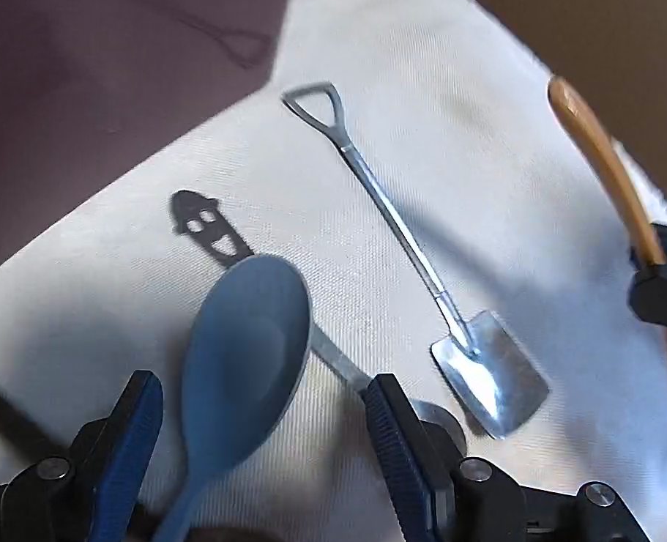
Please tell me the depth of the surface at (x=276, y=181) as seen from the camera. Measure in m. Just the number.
0.161
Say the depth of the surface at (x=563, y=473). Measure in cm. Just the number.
14.3
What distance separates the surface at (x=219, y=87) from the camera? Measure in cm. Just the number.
15.5
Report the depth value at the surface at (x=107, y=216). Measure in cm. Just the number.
14.2
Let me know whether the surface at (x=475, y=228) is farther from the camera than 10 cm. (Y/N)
Y
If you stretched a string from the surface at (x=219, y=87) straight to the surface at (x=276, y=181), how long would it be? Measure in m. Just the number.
0.042
